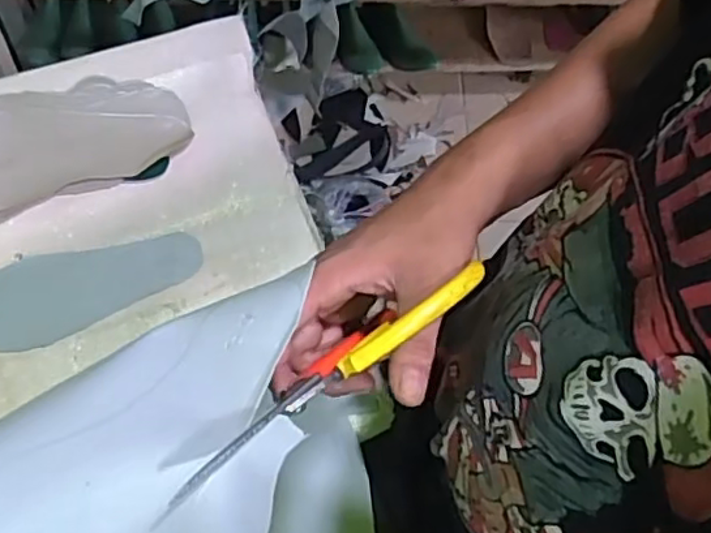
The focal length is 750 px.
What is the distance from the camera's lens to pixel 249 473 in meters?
0.358

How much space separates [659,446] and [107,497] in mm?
232

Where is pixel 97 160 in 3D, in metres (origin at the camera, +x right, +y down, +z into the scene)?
(-0.273, -0.112, 0.767)

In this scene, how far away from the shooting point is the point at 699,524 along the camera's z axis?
287 millimetres

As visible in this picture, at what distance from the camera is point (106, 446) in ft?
1.121

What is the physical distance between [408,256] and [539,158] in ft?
0.339

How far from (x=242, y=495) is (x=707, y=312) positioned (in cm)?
21.7

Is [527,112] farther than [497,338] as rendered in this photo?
Yes

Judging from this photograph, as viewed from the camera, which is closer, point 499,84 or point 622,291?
point 622,291

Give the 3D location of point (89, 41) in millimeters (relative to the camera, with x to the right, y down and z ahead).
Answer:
(-509, -432, 1375)

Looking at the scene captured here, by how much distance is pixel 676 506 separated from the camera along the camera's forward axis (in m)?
0.299

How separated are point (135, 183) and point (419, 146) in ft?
3.088

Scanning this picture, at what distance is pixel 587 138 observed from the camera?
0.445 metres

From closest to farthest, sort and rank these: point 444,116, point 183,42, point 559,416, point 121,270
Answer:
point 559,416, point 121,270, point 183,42, point 444,116

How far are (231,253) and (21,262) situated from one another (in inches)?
8.14

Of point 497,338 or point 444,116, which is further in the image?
point 444,116

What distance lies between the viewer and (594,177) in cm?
39.0

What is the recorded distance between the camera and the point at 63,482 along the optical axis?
0.326 m

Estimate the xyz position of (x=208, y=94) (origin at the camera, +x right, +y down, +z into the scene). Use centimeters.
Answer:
(-16.8, -19.6, 82.8)

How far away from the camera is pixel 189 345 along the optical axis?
1.284 ft

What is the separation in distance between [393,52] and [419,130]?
276 millimetres

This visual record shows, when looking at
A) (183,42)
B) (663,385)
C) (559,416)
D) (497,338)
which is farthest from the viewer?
(183,42)

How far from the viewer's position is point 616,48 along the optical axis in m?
0.447
